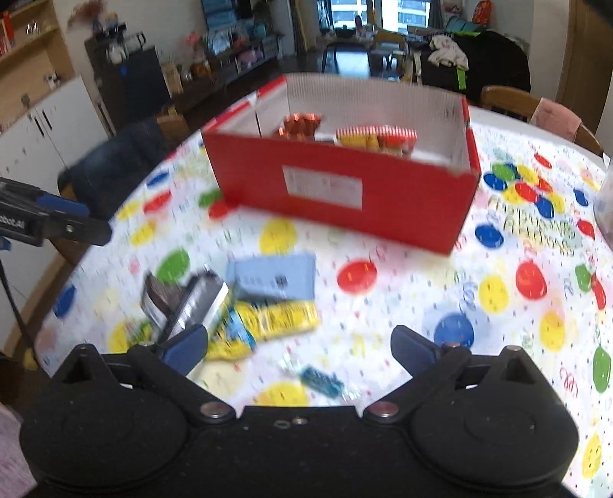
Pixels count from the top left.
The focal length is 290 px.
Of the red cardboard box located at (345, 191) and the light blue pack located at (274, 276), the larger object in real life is the red cardboard box.
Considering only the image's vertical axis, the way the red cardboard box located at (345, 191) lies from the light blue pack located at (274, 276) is up.
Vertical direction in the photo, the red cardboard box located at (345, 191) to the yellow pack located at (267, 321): down.
